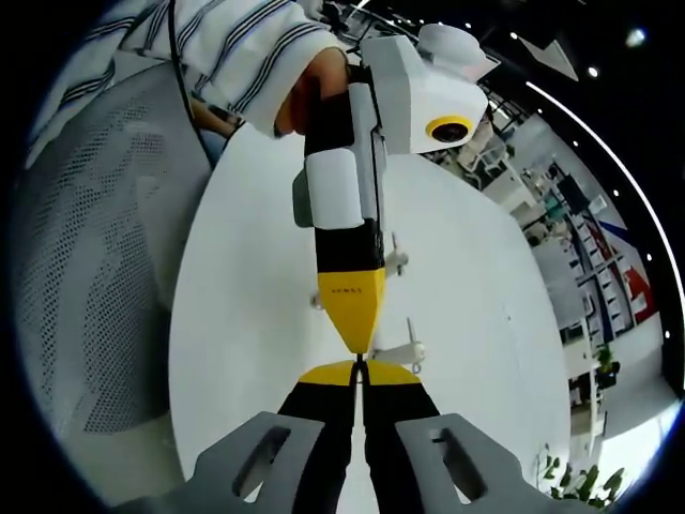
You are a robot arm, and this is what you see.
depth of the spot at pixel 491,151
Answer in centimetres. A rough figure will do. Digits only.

260

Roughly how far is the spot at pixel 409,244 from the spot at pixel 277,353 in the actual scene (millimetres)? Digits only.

250

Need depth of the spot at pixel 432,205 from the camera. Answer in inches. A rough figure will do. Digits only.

18

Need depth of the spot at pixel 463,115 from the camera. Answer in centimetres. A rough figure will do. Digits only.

9

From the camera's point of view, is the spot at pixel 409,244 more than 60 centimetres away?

No

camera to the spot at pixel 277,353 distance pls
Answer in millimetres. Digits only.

183

